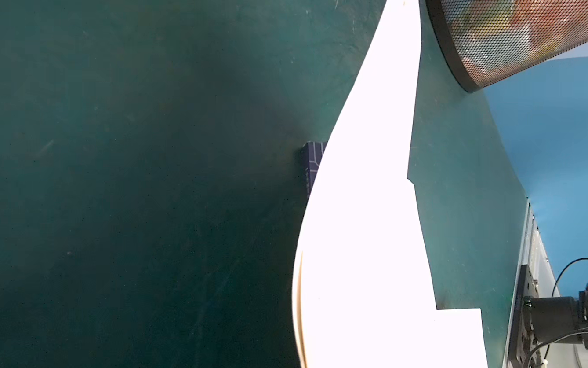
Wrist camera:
Is the spot at (553, 288) located more distant from the camera compared to the spot at (538, 142)? Answer yes or no.
yes
Compare the depth of the spot at (231, 110) and the spot at (171, 207); which is closer to the camera?
the spot at (171, 207)
Please report the distance between the lens and the spot at (570, 167).
47 cm
Of the spot at (41, 279) and the spot at (216, 81), which is a longer way from the camera?
the spot at (216, 81)
How far does the spot at (216, 81) sit from the spot at (553, 288)?
76 cm
What's the spatial distance between the spot at (538, 142) and the spot at (41, 279)?
64 cm
How far apart are the spot at (570, 167) and the spot at (231, 110) in real space, point to point?
62 cm
